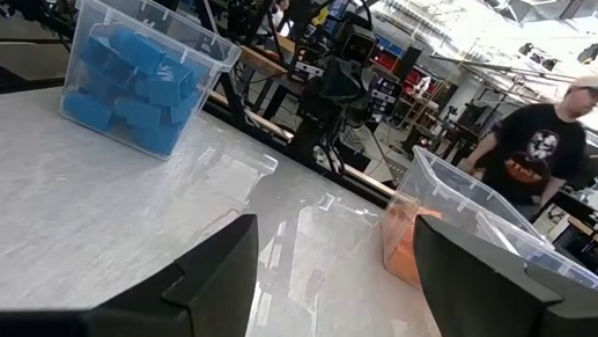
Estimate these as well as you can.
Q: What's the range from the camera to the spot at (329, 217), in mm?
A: I'd estimate 567 mm.
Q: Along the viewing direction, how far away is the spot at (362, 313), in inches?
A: Maybe 15.7 in.
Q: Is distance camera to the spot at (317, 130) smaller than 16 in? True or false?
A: false
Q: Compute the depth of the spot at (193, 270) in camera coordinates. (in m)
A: Its depth is about 0.070 m.
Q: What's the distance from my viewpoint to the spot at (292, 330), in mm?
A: It's roughly 324 mm from the lens.
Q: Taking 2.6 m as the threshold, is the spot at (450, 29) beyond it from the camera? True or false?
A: true
